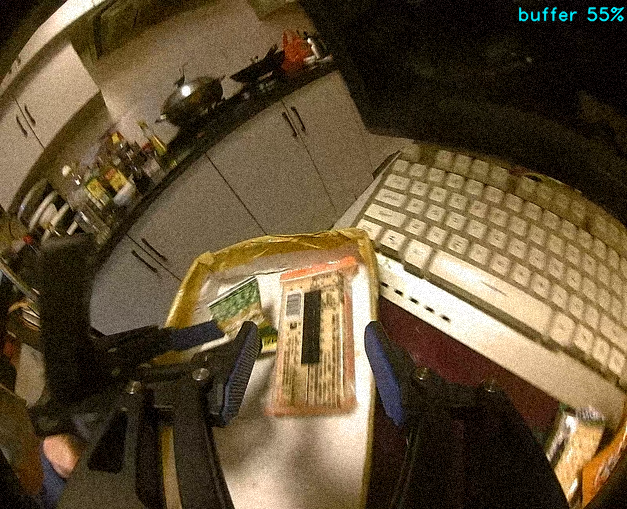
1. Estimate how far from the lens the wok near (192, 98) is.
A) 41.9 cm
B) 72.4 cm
B)
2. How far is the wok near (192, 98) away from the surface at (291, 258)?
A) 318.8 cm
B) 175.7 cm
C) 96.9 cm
C)
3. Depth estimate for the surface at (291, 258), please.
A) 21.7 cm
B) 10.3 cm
A)
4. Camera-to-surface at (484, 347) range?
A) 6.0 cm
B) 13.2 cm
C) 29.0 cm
B)
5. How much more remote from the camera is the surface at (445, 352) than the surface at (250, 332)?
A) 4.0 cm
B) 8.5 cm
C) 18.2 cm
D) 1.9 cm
A)
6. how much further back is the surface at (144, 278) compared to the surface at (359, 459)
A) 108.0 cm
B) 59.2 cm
B)
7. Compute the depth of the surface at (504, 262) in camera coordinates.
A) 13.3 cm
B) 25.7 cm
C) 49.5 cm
A)
